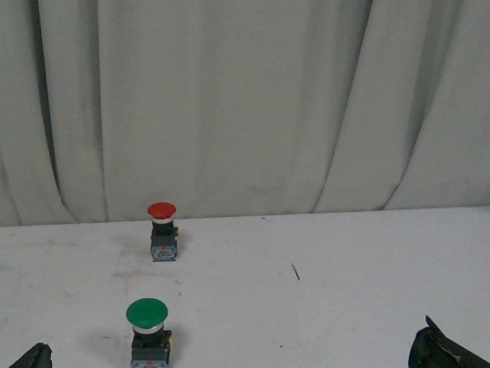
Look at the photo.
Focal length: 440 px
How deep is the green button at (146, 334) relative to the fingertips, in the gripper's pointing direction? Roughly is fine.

Roughly 23 centimeters

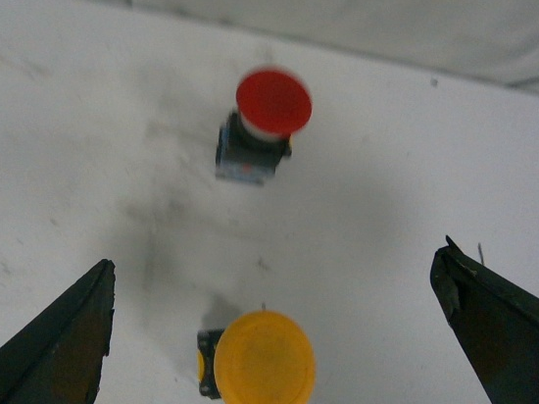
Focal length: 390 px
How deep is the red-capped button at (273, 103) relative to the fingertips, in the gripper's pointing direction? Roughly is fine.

Roughly 10 centimeters

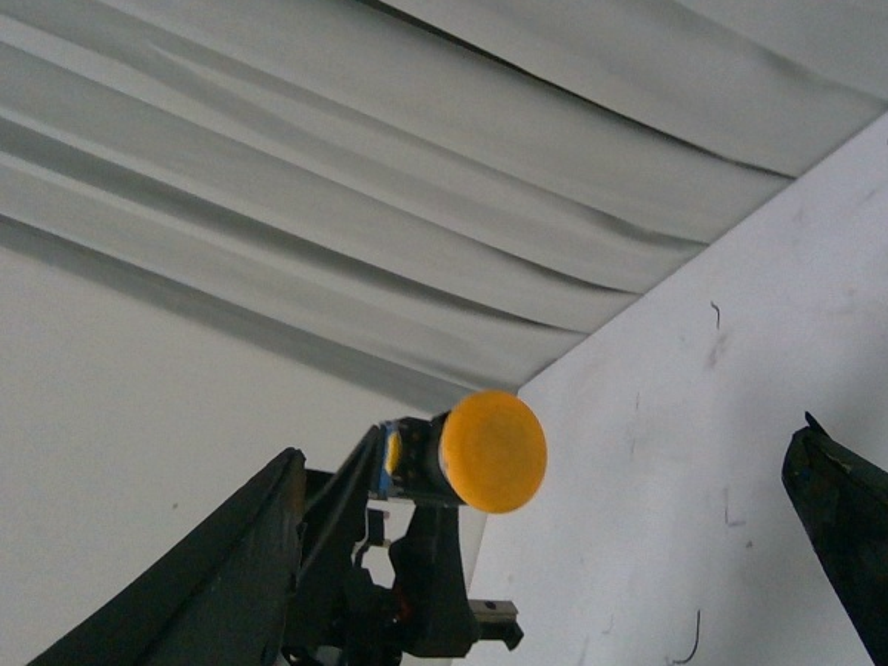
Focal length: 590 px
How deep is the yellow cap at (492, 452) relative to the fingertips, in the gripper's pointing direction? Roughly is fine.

Roughly 7 centimeters

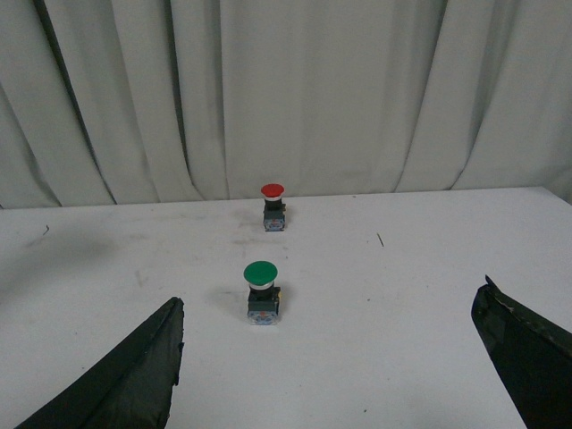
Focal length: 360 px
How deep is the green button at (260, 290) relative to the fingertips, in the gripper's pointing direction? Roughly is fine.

Roughly 23 centimeters

